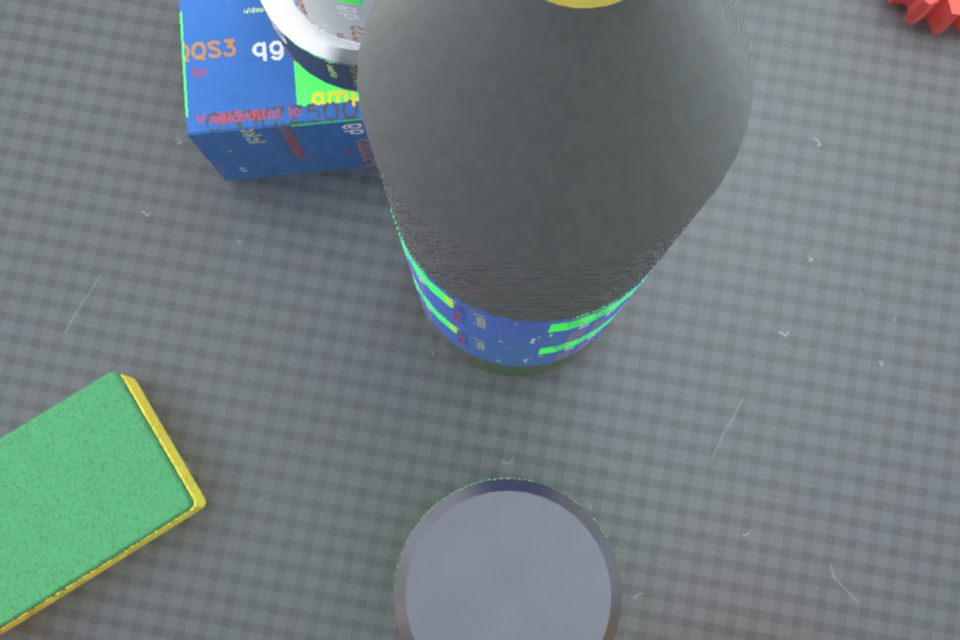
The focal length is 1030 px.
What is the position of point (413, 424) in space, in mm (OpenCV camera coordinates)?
(-29, 45, 449)

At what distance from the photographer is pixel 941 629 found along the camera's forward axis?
435 millimetres

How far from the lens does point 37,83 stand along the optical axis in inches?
18.62

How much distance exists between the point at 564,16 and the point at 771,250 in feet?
1.036

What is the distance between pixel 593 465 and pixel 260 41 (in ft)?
0.732

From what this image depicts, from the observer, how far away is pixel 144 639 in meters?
0.435

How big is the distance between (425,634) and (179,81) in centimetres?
28.1

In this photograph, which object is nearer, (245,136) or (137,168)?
(245,136)

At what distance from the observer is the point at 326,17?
353 millimetres

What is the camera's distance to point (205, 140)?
16.20 inches

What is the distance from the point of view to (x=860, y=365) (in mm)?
453

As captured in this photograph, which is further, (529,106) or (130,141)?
(130,141)

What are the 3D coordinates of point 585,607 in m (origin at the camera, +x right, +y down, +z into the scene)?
(0.034, 0.092, 0.330)

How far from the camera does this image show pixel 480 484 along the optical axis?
0.339m

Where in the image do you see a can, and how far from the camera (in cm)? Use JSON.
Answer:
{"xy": [507, 568], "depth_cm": 33.2}

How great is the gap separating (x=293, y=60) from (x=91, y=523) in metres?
0.203

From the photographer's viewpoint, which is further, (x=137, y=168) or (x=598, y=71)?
(x=137, y=168)

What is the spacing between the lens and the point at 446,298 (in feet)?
1.021
